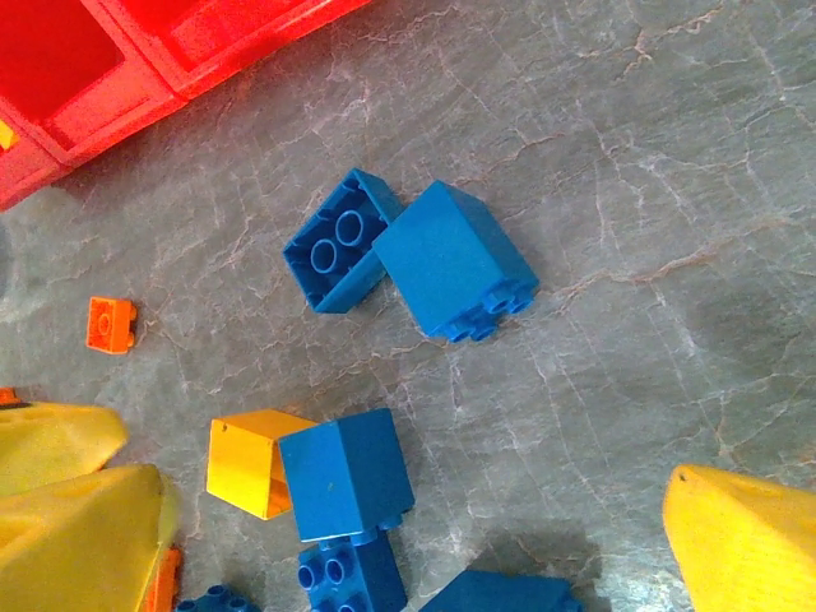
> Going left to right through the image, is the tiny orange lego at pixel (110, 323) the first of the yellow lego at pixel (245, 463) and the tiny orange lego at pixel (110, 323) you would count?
yes
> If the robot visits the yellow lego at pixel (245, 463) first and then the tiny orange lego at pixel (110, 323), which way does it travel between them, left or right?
left
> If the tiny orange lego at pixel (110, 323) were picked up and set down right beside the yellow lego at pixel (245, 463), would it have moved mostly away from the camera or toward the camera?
toward the camera
